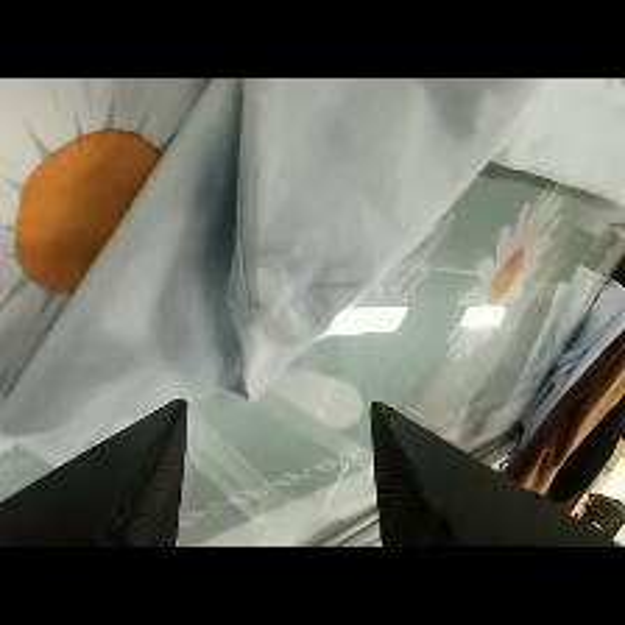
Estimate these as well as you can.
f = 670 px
Give me the range from the camera to point x=598, y=319. Report lengths in centimeters. Approximately 70.5 centimeters.
Give me the range from the camera to point x=464, y=439. Report lengths in centimeters. Approximately 58.1 centimeters.
Give me the range from the camera to point x=517, y=166. Report lengths in centimeters. Approximately 30.9 centimeters.
Give me the range from the camera to point x=333, y=498. Report lengths in centimeters. Approximately 38.3 centimeters.
Give me the range from the camera to point x=166, y=232. Report lengths in centimeters. Approximately 16.3 centimeters.
Give me the range from the camera to point x=227, y=202. Report lengths in centimeters. Approximately 17.3 centimeters.
